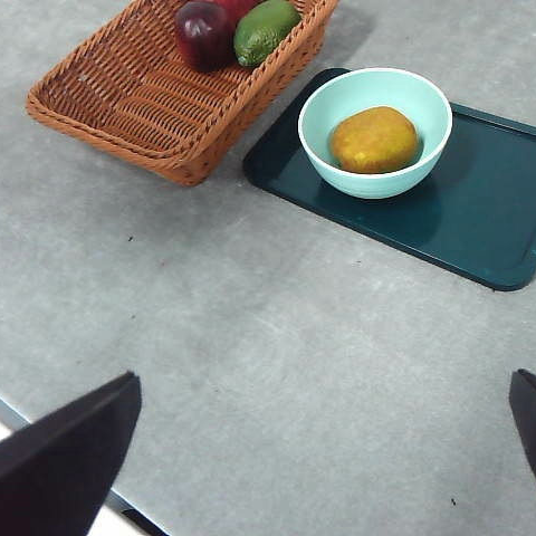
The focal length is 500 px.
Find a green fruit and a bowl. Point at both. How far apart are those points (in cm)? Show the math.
Green fruit: pixel (265, 31), depth ~ 47.2 cm
Bowl: pixel (324, 111), depth ~ 43.0 cm
Offset across the image ~ 10.3 cm
Depth offset = 47.2 - 43.0 = 4.2 cm
Total distance = sqrt(offset across the image**2 + depth offset**2) = sqrt(10.3**2 + 4.2**2) = 11.1 cm
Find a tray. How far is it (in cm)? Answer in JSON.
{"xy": [496, 212], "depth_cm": 40.3}
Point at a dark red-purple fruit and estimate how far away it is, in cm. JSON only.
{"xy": [204, 31], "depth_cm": 47.6}
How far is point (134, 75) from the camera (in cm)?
51.7
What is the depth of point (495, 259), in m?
0.380
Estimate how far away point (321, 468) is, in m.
0.319
